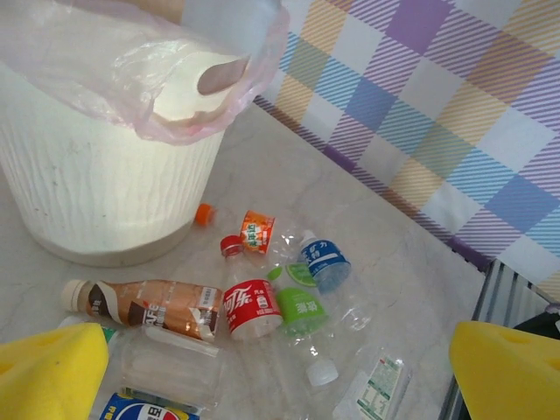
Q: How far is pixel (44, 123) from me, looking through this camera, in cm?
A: roughly 25.9 centimeters
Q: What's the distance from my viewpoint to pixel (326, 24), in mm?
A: roughly 722 millimeters
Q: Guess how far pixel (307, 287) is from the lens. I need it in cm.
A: roughly 42.2 centimeters
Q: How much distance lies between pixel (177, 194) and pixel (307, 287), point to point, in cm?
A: roughly 19.0 centimeters
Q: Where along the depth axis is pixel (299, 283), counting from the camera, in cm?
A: roughly 42.3 centimeters
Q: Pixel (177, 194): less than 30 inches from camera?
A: yes
